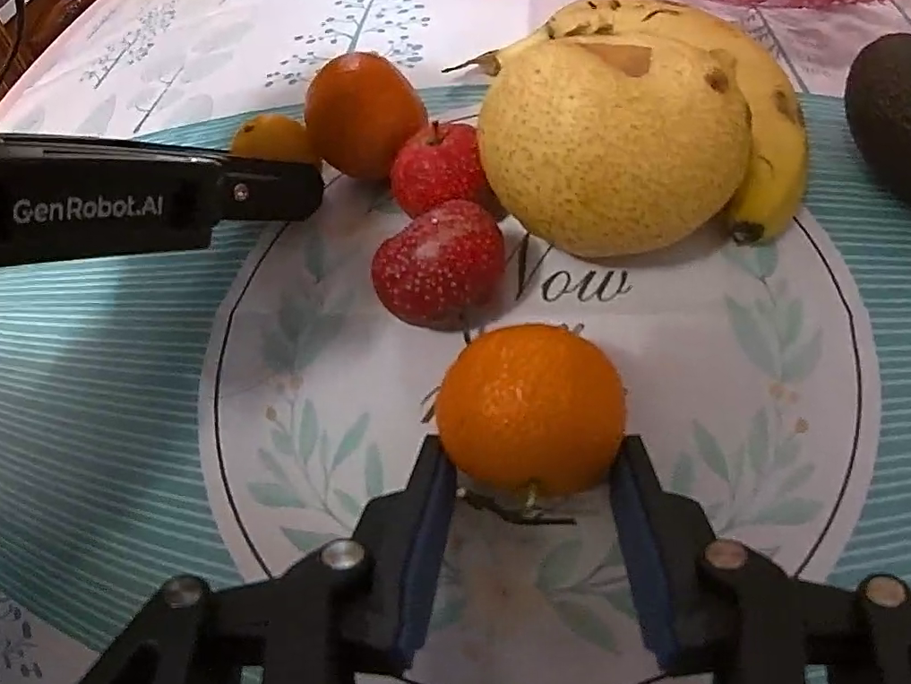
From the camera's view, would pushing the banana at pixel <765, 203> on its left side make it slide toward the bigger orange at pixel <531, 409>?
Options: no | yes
no
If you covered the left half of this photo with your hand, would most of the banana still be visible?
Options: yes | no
yes
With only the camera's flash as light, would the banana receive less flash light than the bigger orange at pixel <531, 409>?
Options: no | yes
yes
